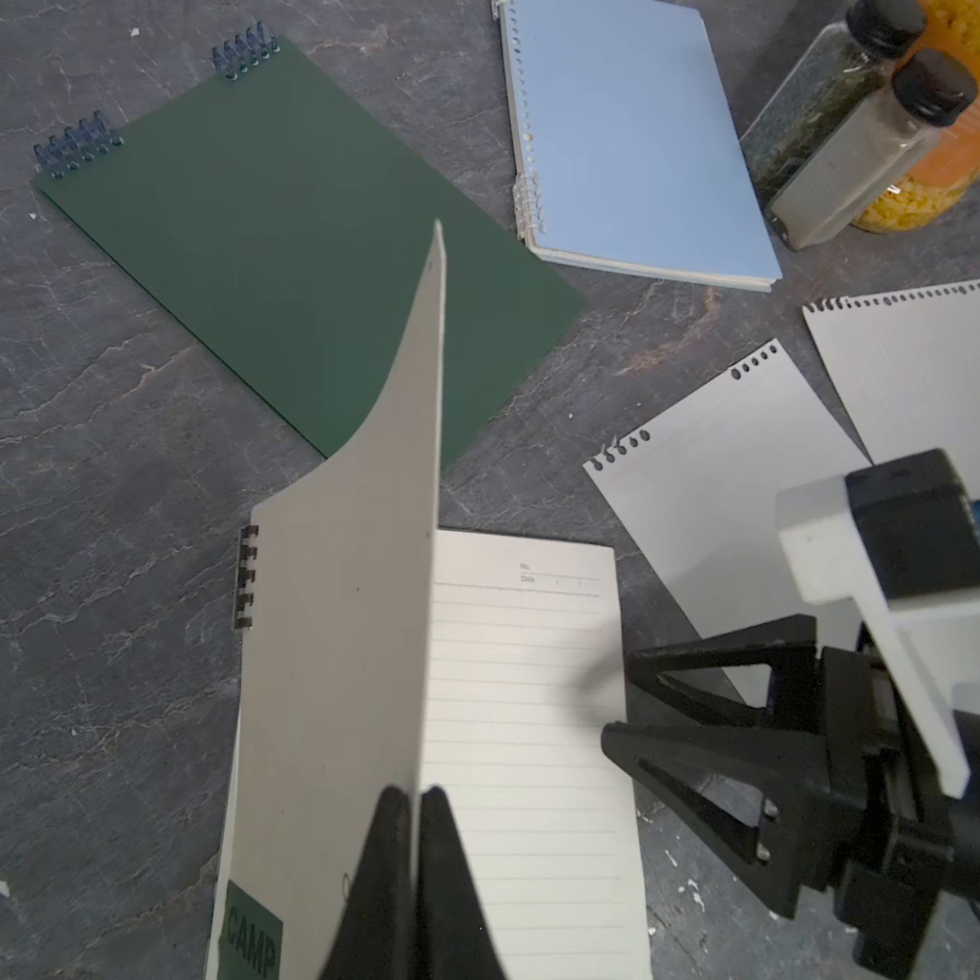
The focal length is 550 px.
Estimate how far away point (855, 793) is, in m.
0.171
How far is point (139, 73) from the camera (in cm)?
33.6
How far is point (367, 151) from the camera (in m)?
0.350
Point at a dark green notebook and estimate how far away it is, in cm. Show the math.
Location: (259, 206)
Endpoints: (152, 111), (495, 412)
Span in the image = sqrt((495 - 152)^2 + (412 - 111)^2) = 456 px
Real span ≈ 26.4 cm
Distance = focal length * real span / span in the image = 550 * 26.4 / 456 = 31.8 cm
